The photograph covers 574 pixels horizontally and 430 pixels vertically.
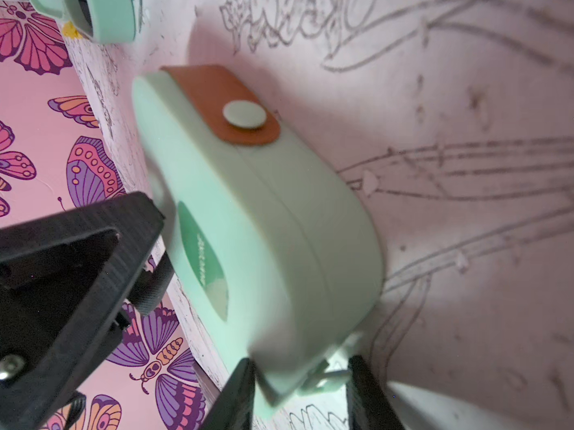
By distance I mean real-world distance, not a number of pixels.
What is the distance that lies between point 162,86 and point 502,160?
0.295ft

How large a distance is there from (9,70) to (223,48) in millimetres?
629

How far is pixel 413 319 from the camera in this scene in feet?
0.219

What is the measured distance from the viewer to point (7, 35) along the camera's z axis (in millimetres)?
503

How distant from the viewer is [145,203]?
106mm

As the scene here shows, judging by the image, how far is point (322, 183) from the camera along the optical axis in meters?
0.070

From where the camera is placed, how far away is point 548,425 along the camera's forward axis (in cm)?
4.9

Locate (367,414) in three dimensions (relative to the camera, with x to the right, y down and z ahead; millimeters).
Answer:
(21, 48, 69)

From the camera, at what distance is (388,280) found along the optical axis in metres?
0.070

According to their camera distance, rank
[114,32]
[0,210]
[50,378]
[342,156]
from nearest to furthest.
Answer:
[342,156] < [50,378] < [114,32] < [0,210]

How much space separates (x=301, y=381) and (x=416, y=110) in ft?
0.234

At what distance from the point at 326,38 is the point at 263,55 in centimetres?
2.6

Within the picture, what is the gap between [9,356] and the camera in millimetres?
93

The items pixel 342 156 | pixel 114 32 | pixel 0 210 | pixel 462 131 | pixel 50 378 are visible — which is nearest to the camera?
pixel 462 131

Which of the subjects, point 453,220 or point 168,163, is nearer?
point 453,220

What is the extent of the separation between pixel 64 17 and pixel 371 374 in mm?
318

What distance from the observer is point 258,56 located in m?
0.084

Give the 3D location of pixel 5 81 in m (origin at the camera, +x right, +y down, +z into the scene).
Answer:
(-0.477, -0.211, 0.494)

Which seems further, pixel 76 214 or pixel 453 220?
pixel 76 214

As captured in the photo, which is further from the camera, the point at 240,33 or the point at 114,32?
the point at 114,32

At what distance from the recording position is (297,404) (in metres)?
0.156

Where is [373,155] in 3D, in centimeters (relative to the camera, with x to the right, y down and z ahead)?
(2.0, -1.3, 6.1)

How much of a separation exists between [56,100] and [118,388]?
507 mm
